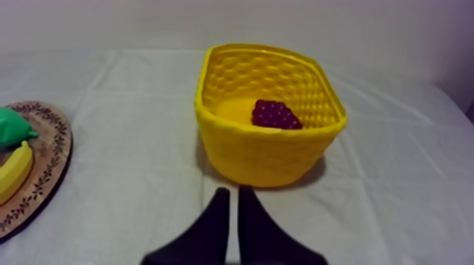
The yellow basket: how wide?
0.162 m
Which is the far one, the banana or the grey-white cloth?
The grey-white cloth
